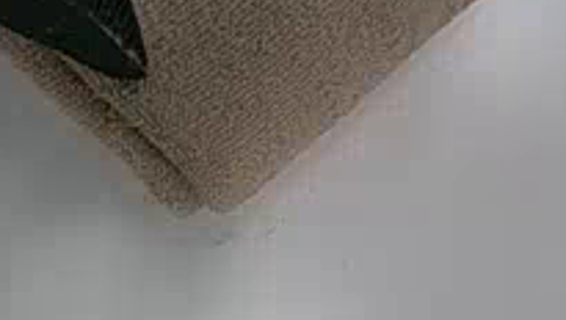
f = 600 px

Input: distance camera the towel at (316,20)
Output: 8.7 inches
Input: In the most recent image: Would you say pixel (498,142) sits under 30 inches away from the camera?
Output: yes
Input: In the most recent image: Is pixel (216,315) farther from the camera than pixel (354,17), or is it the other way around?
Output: pixel (216,315)
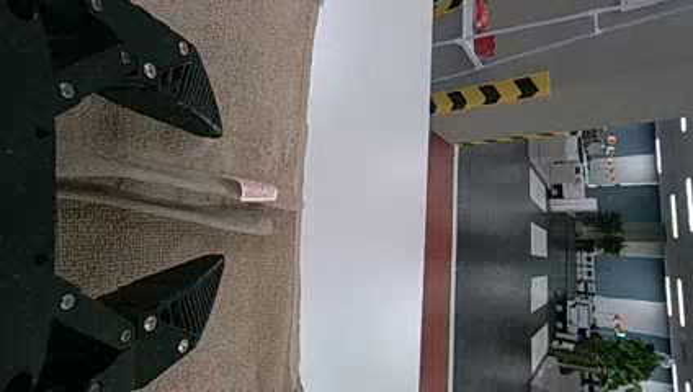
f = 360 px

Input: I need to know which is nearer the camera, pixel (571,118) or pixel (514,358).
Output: pixel (571,118)
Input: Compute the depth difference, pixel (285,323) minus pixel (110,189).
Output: 3.7 inches
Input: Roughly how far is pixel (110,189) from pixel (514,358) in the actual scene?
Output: 211.0 inches
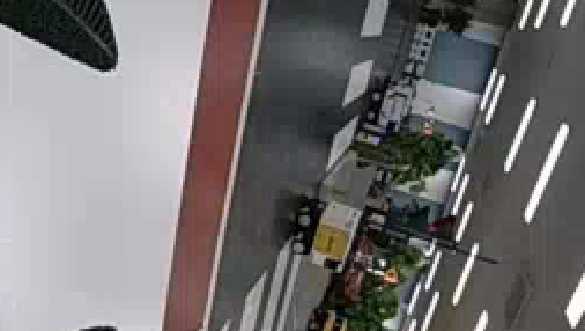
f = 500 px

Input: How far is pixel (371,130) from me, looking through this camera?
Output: 361.7 inches
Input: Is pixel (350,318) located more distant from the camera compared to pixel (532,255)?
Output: yes
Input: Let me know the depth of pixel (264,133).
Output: 150.7 inches
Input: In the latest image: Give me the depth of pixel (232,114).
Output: 122.8 inches
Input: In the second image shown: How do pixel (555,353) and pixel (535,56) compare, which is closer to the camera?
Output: pixel (535,56)
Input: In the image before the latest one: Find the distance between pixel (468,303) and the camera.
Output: 127.5 inches
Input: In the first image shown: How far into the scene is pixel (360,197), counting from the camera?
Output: 11.2 inches
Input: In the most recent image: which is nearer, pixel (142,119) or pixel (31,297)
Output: pixel (31,297)
